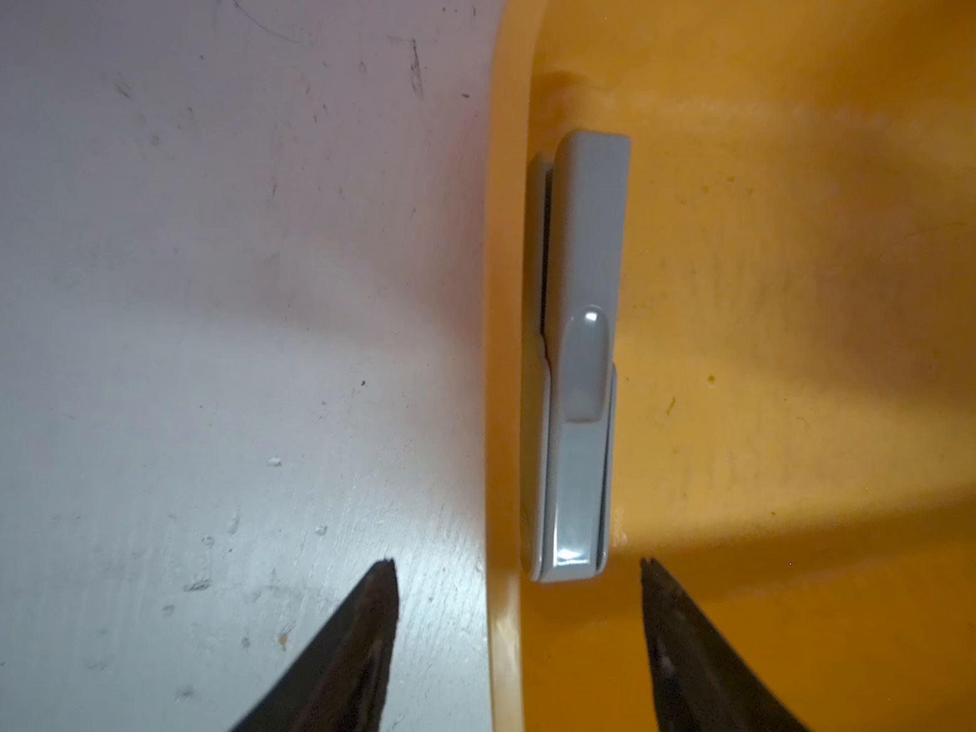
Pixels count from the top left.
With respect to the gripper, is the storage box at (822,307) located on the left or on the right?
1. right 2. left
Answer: 1. right
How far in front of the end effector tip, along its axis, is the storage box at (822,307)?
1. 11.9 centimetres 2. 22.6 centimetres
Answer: 1. 11.9 centimetres
